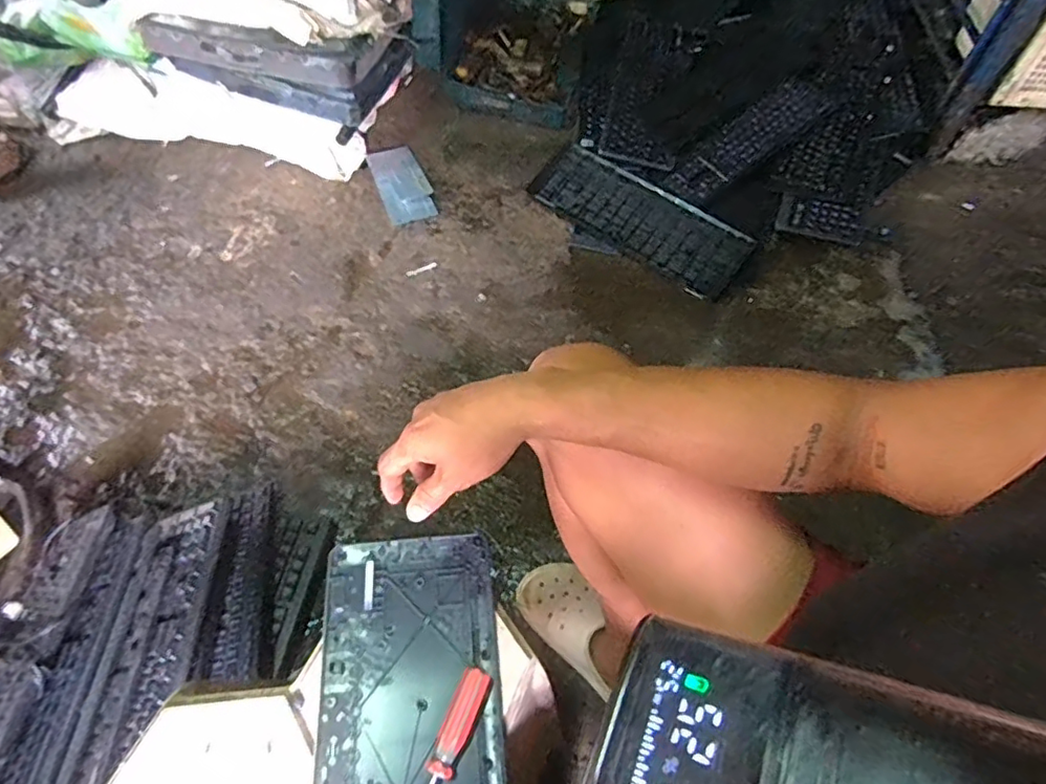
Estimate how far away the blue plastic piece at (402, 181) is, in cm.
126.8
